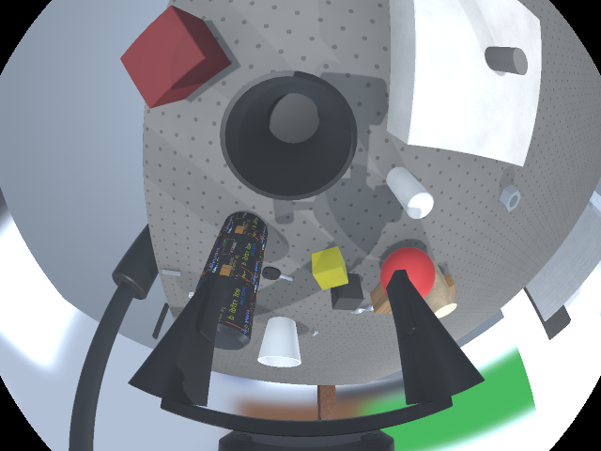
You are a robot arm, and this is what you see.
Which is nearer the gripper, the can near (238,276) or the cup near (288,135)? Reply in plain English.
=> I'd say the can.
How far must the jaws travel forward to reach the level of the cylinder near (409,193)? Reply in plain English.
=> Still 0.078 m.
How far in the gripper's pointing direction does the ball near (413,266) lie beyond the fingertips? Reply in plain English.
=> Roughly 0.072 m.
is the ball near (413,266) on the gripper's right side
Answer yes or no.
=> yes
